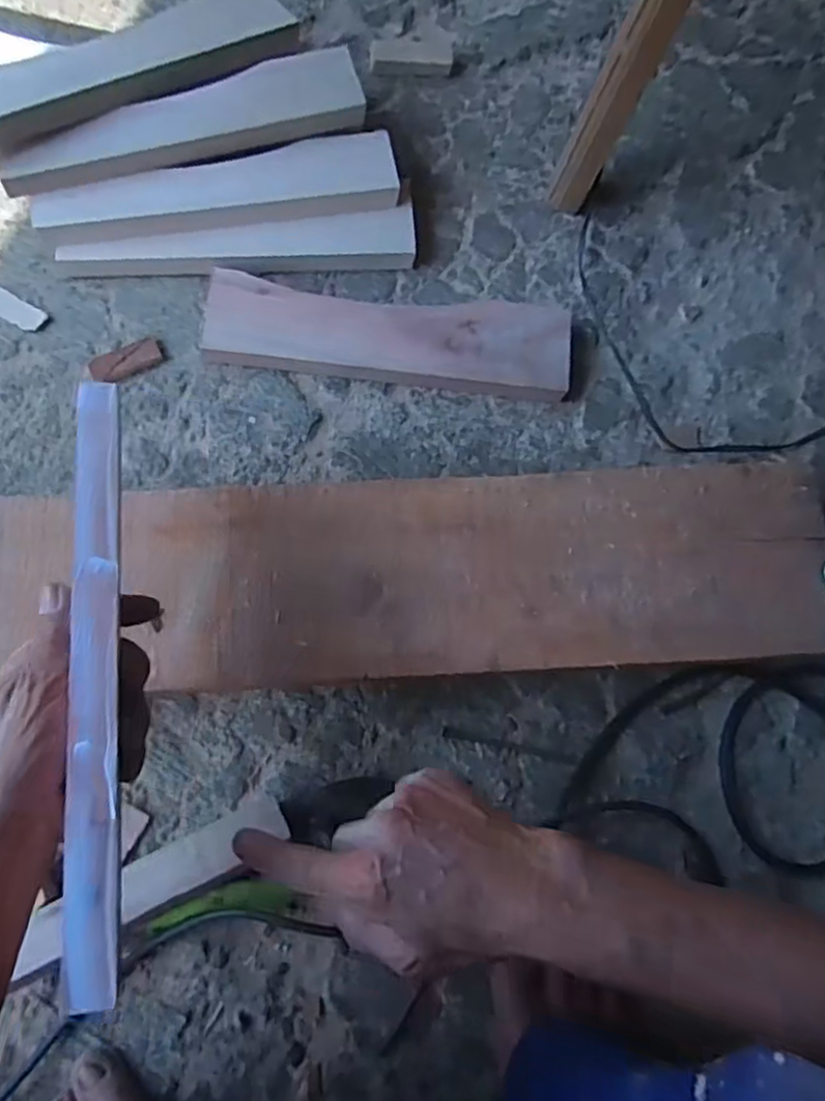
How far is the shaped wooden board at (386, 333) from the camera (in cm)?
62.5
